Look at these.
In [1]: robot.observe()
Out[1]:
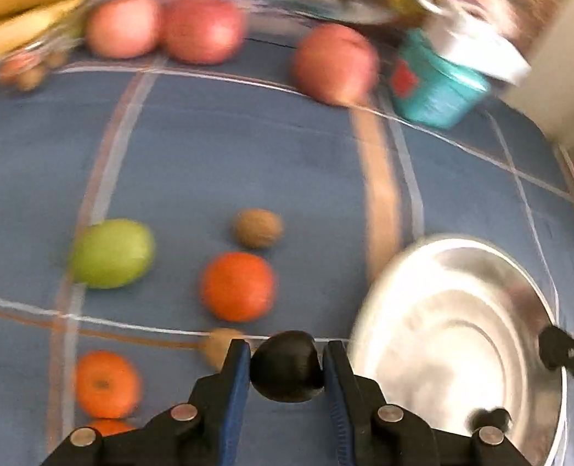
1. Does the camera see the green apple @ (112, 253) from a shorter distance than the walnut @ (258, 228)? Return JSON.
{"result": true}
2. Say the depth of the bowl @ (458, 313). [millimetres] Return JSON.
{"result_mm": 235}
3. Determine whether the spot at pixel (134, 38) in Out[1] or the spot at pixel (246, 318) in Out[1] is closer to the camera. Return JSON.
{"result": "spot at pixel (246, 318) in Out[1]"}
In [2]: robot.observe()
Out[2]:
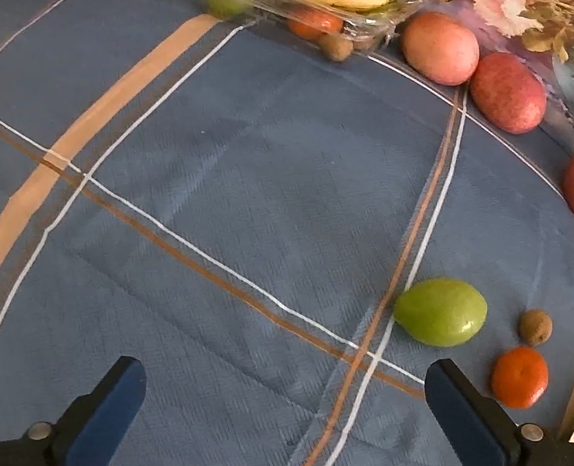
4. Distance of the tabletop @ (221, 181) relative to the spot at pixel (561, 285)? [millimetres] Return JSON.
{"result_mm": 266}
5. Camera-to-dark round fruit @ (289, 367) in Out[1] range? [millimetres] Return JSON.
{"result_mm": 109}
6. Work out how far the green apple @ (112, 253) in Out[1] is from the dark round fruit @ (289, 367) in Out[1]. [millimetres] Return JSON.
{"result_mm": 110}
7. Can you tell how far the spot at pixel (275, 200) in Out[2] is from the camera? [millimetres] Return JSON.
{"result_mm": 188}
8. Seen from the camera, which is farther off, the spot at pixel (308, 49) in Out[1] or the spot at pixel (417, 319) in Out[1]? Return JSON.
{"result": "spot at pixel (308, 49) in Out[1]"}
